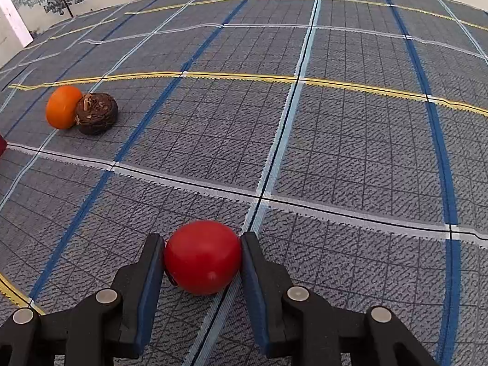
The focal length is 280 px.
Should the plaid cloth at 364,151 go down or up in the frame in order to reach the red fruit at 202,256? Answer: down
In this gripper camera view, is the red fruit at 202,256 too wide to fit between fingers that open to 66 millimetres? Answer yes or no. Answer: no
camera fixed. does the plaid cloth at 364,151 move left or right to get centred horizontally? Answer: left
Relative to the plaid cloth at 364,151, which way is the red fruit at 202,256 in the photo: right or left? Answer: left
